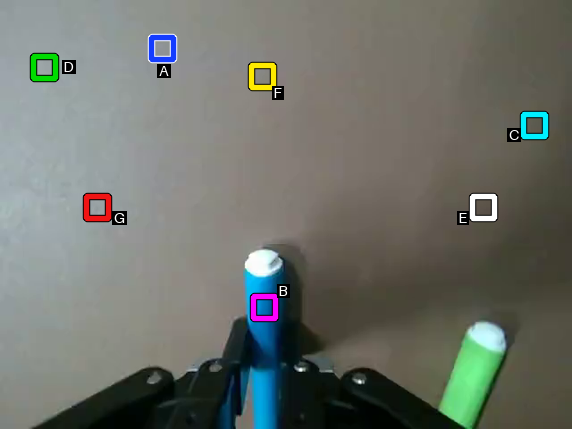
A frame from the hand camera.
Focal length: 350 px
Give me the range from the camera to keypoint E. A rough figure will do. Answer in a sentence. Keypoint E lies at roughly 0.13 m from the camera.
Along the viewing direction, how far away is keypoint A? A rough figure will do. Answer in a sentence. From where the picture was taken, keypoint A is about 0.12 m away.
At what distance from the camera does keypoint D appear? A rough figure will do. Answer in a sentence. From where the picture was taken, keypoint D is about 0.12 m away.
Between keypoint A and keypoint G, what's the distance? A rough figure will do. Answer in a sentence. Between keypoint A and keypoint G, the distance is 0.07 m.
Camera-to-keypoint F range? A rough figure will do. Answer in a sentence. By my estimate, keypoint F is 0.12 m from the camera.
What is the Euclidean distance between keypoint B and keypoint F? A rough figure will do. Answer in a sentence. A string stretched from keypoint B to keypoint F would measure 0.08 m.
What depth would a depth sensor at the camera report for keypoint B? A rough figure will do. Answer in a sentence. Keypoint B appears at a camera distance of 0.13 m.
